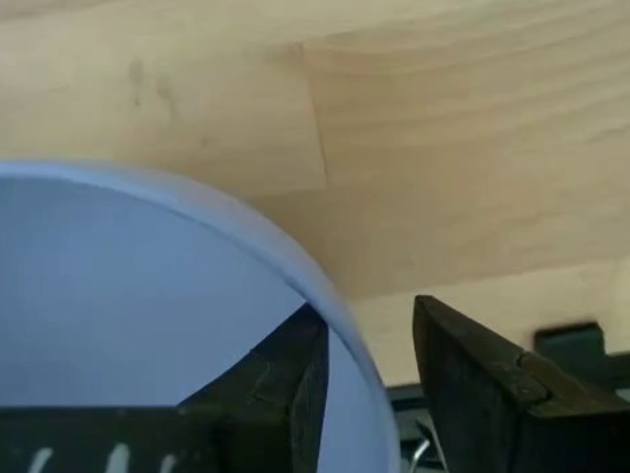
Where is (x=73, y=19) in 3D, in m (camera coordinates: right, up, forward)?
(-0.074, 0.067, 0.137)

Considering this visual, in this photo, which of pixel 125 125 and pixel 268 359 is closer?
pixel 268 359

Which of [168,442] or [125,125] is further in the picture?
[125,125]

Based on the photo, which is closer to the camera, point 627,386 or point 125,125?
point 125,125

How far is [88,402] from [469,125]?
15.4 cm

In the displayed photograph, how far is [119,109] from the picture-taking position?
0.484 feet

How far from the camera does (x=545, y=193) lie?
158 millimetres

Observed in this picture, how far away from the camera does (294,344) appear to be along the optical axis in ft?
0.250

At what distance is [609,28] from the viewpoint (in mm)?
136

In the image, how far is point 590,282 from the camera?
6.76 inches

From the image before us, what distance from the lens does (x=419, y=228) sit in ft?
0.535

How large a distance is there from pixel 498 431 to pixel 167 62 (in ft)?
0.451

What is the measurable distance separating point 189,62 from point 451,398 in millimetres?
125

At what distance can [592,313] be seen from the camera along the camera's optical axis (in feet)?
0.581

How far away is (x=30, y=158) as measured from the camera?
15.4 cm

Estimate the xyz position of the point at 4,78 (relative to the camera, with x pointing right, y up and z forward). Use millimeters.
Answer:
(-100, 51, 144)

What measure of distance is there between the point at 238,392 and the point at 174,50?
118 millimetres

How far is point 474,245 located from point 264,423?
13.4 cm

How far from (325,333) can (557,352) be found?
13.1 cm

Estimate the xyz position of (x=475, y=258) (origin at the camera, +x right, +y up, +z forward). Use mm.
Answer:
(63, -8, 168)

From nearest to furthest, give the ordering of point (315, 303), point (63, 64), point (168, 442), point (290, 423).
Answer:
point (168, 442) → point (290, 423) → point (315, 303) → point (63, 64)

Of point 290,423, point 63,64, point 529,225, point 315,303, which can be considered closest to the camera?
point 290,423

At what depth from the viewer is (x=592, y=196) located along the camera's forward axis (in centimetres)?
15.8
